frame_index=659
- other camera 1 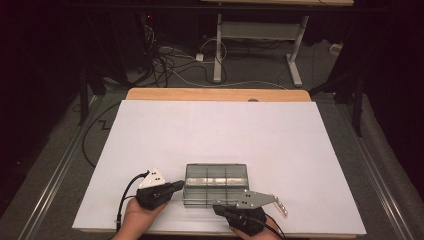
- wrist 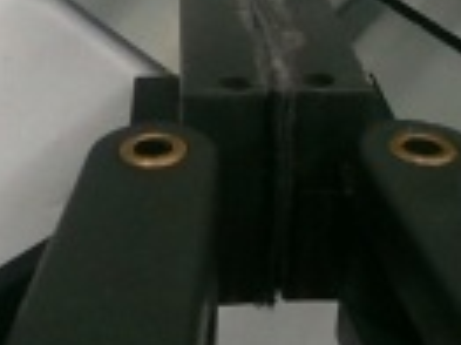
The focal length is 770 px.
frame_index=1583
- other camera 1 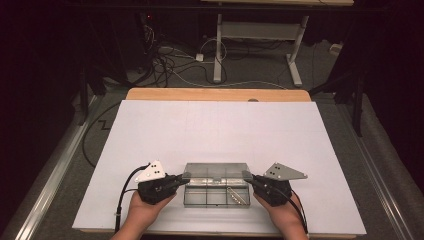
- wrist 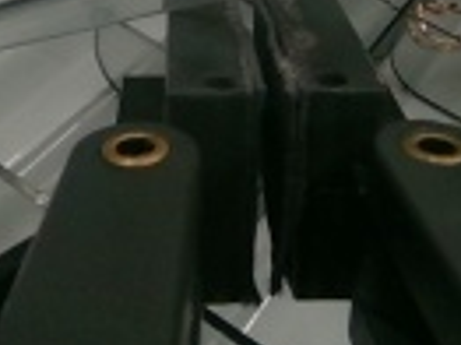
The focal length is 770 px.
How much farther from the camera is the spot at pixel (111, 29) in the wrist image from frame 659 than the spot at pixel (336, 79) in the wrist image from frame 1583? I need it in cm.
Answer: 5.2 centimeters.
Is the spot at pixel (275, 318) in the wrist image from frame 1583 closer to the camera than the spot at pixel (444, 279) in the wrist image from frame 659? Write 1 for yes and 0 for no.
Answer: 0
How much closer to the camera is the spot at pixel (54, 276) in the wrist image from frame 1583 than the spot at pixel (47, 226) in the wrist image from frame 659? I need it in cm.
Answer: 5.8 centimeters.
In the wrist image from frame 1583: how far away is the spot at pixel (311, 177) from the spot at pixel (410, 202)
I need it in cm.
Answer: Around 1.6 centimeters.
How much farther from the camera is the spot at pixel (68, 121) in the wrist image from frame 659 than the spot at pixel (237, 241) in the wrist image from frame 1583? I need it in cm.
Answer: 4.3 centimeters.
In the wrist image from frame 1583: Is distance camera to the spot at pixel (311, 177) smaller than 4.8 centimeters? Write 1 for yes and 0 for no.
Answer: 0
